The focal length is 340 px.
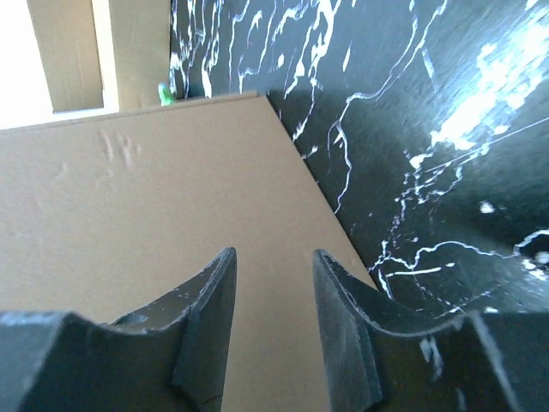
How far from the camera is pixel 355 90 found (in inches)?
7.06

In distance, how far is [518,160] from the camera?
125 mm

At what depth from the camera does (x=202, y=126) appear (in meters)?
0.21

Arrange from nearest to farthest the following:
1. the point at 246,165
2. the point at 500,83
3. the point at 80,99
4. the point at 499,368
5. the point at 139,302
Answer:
1. the point at 499,368
2. the point at 500,83
3. the point at 139,302
4. the point at 246,165
5. the point at 80,99

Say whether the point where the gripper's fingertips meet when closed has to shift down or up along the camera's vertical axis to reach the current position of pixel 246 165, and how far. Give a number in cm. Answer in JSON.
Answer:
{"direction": "up", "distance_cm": 4.7}

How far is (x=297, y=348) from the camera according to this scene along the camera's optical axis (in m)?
0.16

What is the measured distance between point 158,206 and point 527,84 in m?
0.17

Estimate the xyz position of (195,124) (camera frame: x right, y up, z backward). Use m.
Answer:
(-0.053, 0.054, -0.214)

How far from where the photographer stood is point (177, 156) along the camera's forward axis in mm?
198

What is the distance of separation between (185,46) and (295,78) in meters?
0.18

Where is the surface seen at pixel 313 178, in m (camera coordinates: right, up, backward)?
(0.024, 0.020, -0.224)

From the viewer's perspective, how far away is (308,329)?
171 mm

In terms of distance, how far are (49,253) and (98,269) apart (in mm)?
22

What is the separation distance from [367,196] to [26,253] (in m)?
0.17

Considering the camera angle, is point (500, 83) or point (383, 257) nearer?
point (500, 83)

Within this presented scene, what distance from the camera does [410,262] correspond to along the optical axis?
0.18 meters

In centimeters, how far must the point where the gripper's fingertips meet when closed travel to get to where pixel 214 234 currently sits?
4.5

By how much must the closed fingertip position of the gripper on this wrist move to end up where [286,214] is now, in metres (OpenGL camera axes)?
(0.007, 0.017, -0.053)

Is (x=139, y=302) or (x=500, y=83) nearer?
(x=500, y=83)

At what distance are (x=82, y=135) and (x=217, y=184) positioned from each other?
0.259ft

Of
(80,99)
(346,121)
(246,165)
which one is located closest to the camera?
(346,121)

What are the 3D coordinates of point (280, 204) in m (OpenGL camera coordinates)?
(0.001, 0.003, -0.204)

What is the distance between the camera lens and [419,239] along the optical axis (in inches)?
6.67

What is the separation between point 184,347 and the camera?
0.07m

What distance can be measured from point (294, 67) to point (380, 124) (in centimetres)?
7.6

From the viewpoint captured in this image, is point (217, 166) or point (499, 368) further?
point (217, 166)

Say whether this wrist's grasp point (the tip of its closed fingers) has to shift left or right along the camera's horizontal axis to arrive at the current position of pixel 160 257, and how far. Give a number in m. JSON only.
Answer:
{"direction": "left", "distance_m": 0.056}
